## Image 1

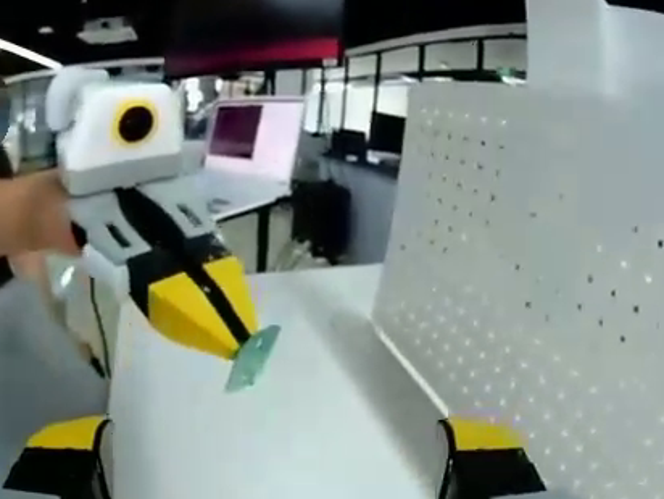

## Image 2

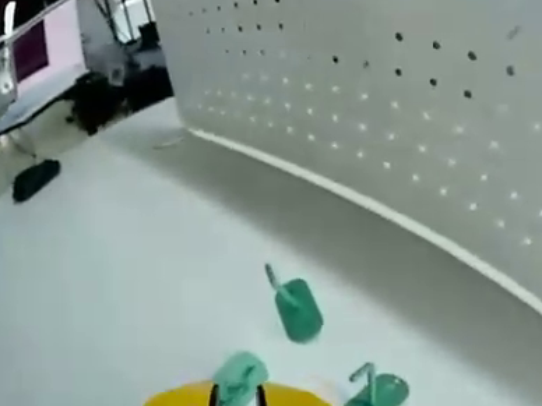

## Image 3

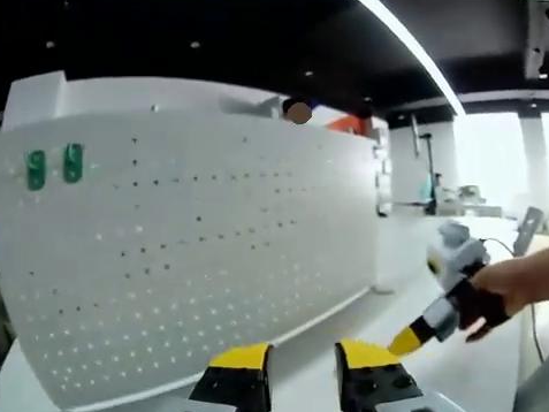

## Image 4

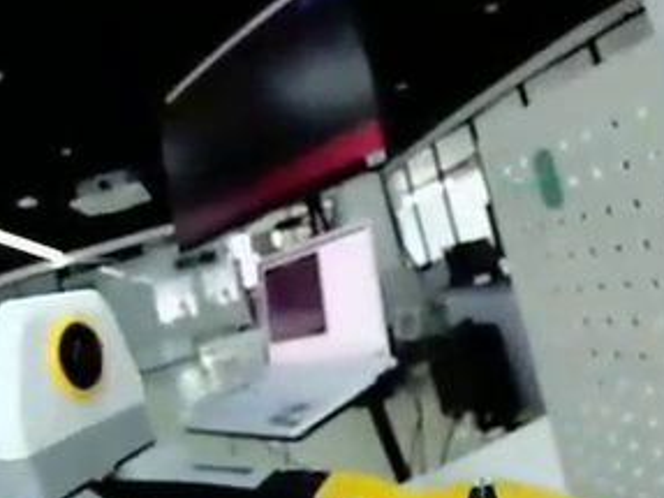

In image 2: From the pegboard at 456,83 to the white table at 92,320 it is 31 cm.
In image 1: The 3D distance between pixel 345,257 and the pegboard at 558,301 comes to 260 cm.
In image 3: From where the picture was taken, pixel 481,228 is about 104 cm away.
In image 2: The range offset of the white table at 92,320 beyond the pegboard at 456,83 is 3 cm.
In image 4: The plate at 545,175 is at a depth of 33 cm.
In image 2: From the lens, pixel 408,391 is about 13 cm away.
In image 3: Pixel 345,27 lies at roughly 208 cm from the camera.
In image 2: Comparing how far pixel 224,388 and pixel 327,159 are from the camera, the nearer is pixel 224,388.
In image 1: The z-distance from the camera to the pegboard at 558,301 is 25 cm.
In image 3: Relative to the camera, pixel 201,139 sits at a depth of 30 cm.
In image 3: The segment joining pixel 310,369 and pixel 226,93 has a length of 313 cm.
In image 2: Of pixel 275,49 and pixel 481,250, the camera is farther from pixel 275,49.
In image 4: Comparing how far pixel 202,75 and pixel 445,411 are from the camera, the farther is pixel 445,411.
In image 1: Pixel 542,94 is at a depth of 25 cm.
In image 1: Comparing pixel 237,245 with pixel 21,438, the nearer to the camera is pixel 21,438.
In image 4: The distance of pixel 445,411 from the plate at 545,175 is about 272 cm.
